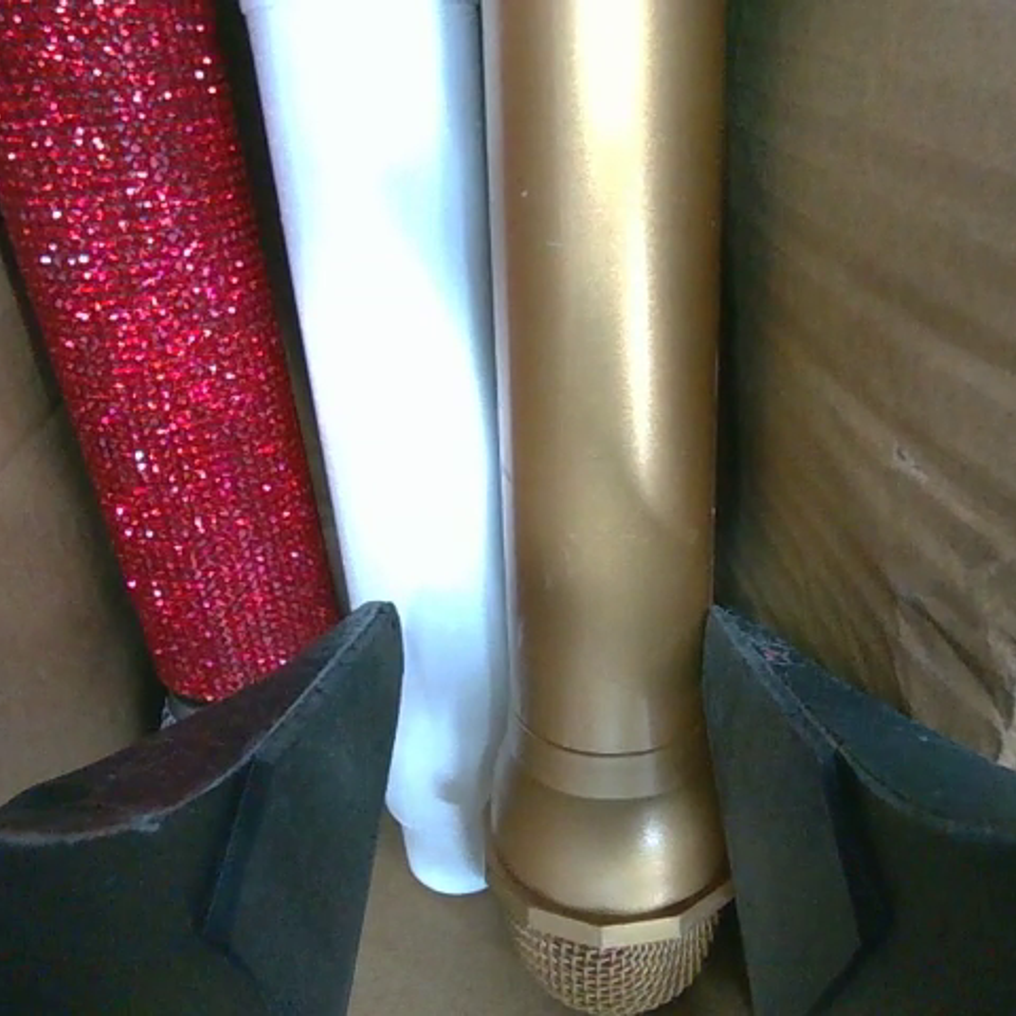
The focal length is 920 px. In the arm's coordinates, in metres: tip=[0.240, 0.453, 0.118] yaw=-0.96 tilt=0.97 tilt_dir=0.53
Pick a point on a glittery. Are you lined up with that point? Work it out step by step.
Glittery: at (87, 79)
Spot straight below the gripper: (546, 619)
Error right in the image ≈ -0.064 m
Error up in the image ≈ 0.072 m
Image right, in the arm's axes = (cos(yaw), sin(yaw)) = (cos(-0.96), sin(-0.96)) = (0.574, -0.819)
Image up, in the arm's axes = (-sin(yaw), cos(yaw)) = (0.819, 0.574)
Move = error right · image right + error up · image up = -0.064 · (0.574, -0.819) + 0.072 · (0.819, 0.574) = (0.022, 0.094) m
Goal = tip + move = (0.240, 0.453) + (0.022, 0.094) = (0.262, 0.547) m
Distance to move = √(0.022² + 0.094²) = 0.097 m
Lined up (within 0.02 m)? 0.097 ≥ 0.02, so no
